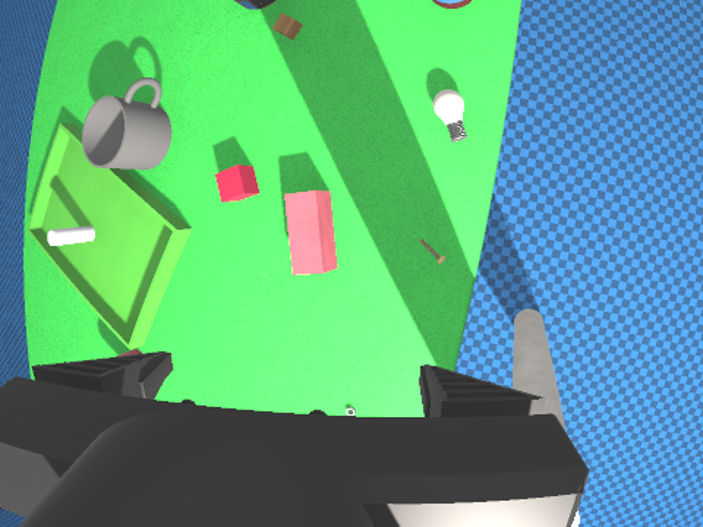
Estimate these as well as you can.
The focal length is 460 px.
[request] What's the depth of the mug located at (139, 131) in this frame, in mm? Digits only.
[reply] 503
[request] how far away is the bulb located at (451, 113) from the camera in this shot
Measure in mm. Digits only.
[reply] 413
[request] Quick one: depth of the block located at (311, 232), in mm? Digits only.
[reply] 464
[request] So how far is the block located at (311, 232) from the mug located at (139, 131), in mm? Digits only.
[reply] 253
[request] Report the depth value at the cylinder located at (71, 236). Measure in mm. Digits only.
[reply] 582
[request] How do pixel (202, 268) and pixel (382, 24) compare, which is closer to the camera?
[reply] pixel (382, 24)
